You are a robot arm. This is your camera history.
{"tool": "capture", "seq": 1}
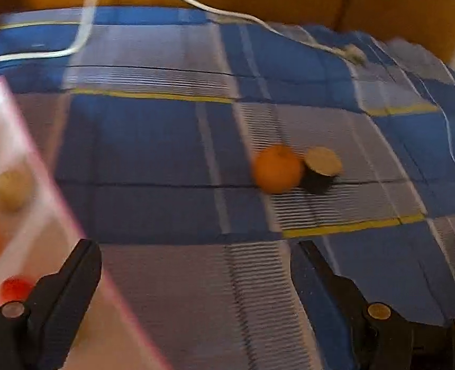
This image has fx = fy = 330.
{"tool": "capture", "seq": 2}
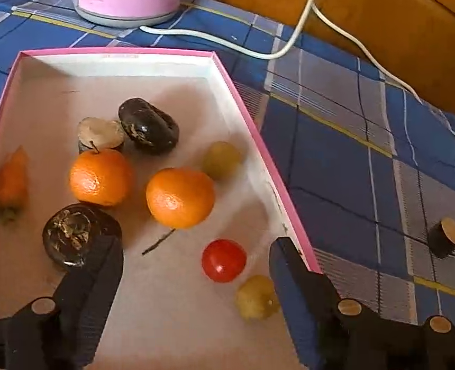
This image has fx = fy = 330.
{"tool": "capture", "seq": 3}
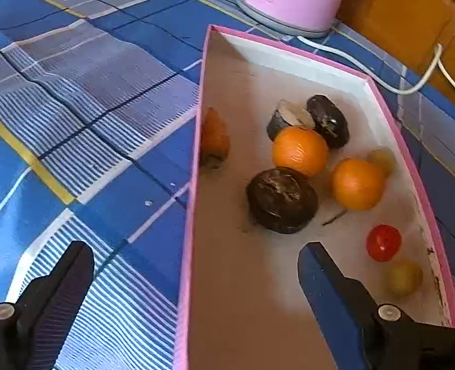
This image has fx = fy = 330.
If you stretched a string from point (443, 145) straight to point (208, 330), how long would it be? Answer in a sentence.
The real-world distance between point (443, 145) and point (208, 330) is approximately 39.1 centimeters.

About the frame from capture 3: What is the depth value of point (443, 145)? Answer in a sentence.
The distance between the camera and point (443, 145) comes out to 37.0 centimeters.

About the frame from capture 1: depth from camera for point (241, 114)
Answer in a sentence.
The camera is separated from point (241, 114) by 31.8 centimeters.

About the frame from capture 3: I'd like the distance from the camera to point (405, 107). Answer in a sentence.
From the lens, point (405, 107) is about 38.4 centimeters away.

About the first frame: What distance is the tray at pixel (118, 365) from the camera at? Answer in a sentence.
Along the camera's viewing axis, the tray at pixel (118, 365) is 15.3 centimeters out.

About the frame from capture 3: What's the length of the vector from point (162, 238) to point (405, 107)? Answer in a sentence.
Between point (162, 238) and point (405, 107), the distance is 37.1 centimeters.

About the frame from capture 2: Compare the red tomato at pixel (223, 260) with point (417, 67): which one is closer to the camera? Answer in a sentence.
Of point (417, 67) and the red tomato at pixel (223, 260), the one nearer the lens is the red tomato at pixel (223, 260).

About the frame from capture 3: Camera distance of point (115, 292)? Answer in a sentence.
The z-distance from the camera to point (115, 292) is 15.3 centimeters.

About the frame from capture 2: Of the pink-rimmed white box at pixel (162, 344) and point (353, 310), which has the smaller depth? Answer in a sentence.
In the depth comparison of the pink-rimmed white box at pixel (162, 344) and point (353, 310), the closer one is point (353, 310).

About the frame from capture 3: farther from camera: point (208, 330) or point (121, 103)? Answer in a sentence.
When point (208, 330) and point (121, 103) are compared by camera distance, the farther is point (121, 103).

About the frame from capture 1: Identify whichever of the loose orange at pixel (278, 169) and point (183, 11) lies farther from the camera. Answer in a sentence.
Of the loose orange at pixel (278, 169) and point (183, 11), the more remote from the camera is point (183, 11).

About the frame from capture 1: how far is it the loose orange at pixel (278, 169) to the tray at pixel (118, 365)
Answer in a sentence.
Taking depth into account, the loose orange at pixel (278, 169) and the tray at pixel (118, 365) are 17.8 centimeters apart.

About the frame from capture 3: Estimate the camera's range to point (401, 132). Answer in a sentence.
The distance from the camera to point (401, 132) is 33.5 centimeters.

